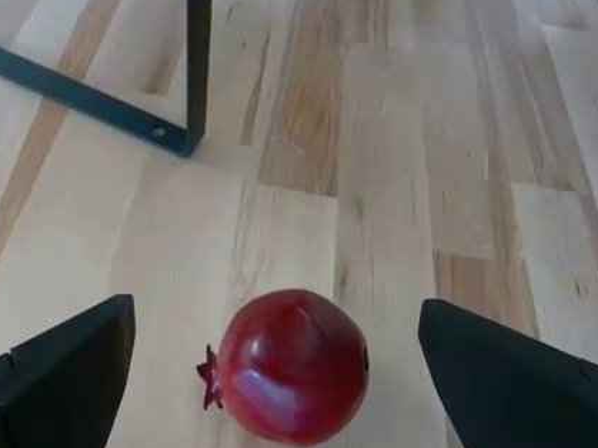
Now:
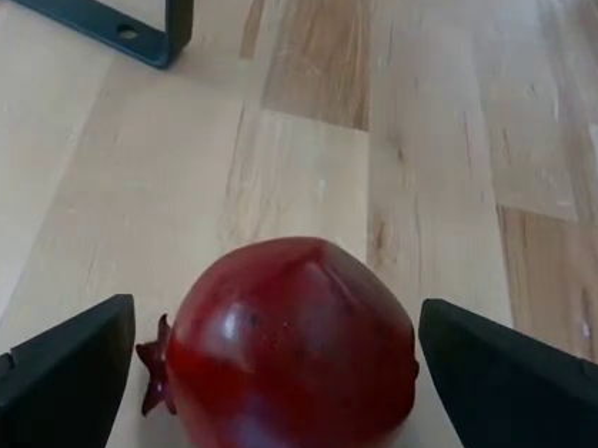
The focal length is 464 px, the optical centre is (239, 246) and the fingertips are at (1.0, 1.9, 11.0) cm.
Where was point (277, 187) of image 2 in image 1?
[269, 245]
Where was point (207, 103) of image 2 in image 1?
[217, 182]
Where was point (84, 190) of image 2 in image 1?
[134, 255]
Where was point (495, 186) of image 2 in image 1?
[433, 235]
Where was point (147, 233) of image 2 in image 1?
[178, 284]
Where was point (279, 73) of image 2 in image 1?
[270, 155]
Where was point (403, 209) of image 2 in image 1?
[361, 256]
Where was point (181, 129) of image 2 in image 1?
[200, 204]
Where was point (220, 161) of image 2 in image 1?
[228, 228]
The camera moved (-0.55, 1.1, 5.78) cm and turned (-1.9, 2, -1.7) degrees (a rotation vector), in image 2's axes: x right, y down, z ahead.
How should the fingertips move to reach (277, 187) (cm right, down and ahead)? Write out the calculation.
Match in image 1: (269, 245)
Lens distortion: small
Without the rotation = (269, 245) rotated by (1.9, -2, 1.7) degrees = (253, 230)
Disparity in y = 230 - 187 = 43 px
Pixels from centre = 230 - 246 = -16 px
Depth = (focal length * move down - pixels from centre * move ahead) / disparity = (464 * 1.1 - (-16) * 5.78) / 43 = (510.4 - (-92.48)) / 43 = 602.88 / 43 = 14.0 cm
Right of the camera = (x - centre x) * depth / focal length = (277 - 239) * 14.0 / 464 = 1.1 cm
Down from the camera = (y - centre y) * depth / focal length = (187 - 246) * 14.0 / 464 = -1.8 cm
Offset = (right, down, depth) - fingertips = (1.1, -1.8, 14.0) - (1.0, 1.9, 11.0) = (0.1, -3.7, 3.0) cm
Would closing now pinch that exact spot? no
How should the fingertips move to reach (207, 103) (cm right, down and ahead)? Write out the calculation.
Match in image 1: (217, 182)
Lens distortion: small
Without the rotation = (217, 182) rotated by (1.9, -2, 1.7) degrees = (203, 165)
Disparity in y = 165 - 103 = 62 px
Pixels from centre = 165 - 246 = -81 px
Depth = (focal length * move down - pixels from centre * move ahead) / disparity = (464 * 1.1 - (-81) * 5.78) / 62 = (510.4 - (-468.18)) / 62 = 978.58 / 62 = 15.8 cm
Right of the camera = (x - centre x) * depth / focal length = (207 - 239) * 15.8 / 464 = -1.1 cm
Down from the camera = (y - centre y) * depth / focal length = (103 - 246) * 15.8 / 464 = -4.9 cm
Offset = (right, down, depth) - fingertips = (-1.1, -4.9, 15.8) - (1.0, 1.9, 11.0) = (-2.1, -6.8, 4.8) cm
Would closing now pinch that exact spot? no
